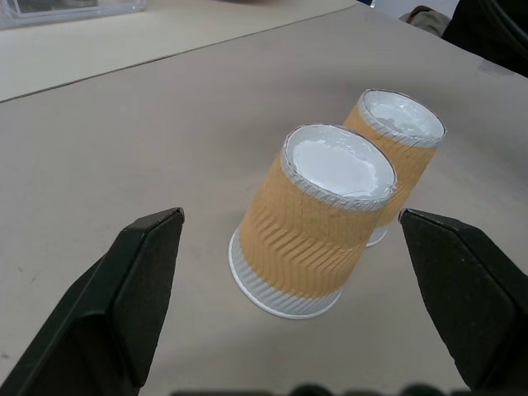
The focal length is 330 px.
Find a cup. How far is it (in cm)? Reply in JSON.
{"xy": [298, 243], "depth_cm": 14.2}
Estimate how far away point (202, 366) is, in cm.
14.9
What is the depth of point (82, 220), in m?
0.184
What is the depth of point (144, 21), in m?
0.376
